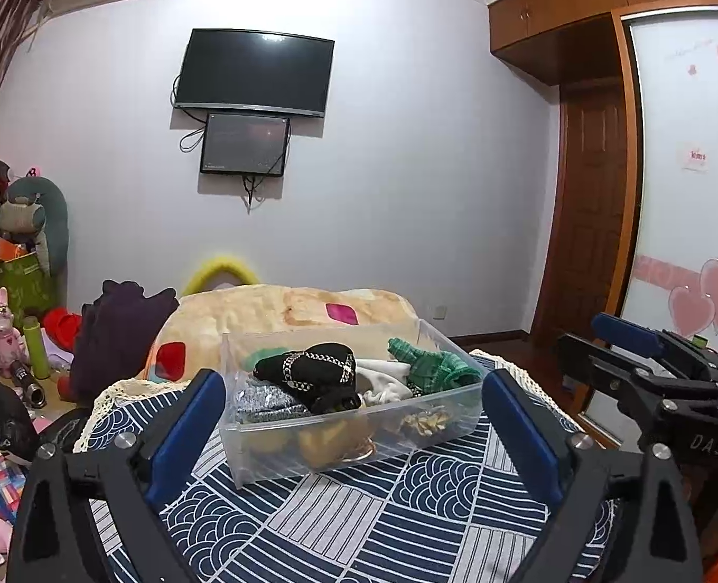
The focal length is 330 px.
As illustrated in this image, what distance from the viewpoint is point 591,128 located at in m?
1.586

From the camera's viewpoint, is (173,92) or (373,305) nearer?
(373,305)

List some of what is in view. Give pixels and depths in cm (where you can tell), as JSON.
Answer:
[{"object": "beige blanket", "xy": [291, 310], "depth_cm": 80.9}, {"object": "blue-and-white patterned cloth", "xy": [354, 537], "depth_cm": 19.4}, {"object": "clear plastic bin", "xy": [439, 405]}, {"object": "dark purple garment", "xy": [117, 331], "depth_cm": 58.4}]

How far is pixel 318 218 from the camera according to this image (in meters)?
1.582

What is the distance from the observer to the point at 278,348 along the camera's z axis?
370 mm

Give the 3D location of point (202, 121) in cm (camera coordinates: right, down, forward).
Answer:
(-73.0, -79.0, 124.2)

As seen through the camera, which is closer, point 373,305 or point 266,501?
point 266,501

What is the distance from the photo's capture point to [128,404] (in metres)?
0.287

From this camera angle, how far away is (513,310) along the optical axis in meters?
2.270

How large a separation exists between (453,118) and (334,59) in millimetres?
760

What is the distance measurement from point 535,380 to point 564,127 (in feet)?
5.904

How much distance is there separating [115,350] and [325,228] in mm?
1201

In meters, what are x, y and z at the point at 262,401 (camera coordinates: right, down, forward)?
(-0.075, 0.086, 0.236)

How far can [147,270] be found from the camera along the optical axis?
4.442 ft

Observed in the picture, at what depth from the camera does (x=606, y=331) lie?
0.572 feet

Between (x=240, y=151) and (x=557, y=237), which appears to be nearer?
(x=240, y=151)

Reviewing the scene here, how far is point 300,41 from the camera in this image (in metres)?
1.207

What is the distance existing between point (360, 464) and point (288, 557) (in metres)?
0.114
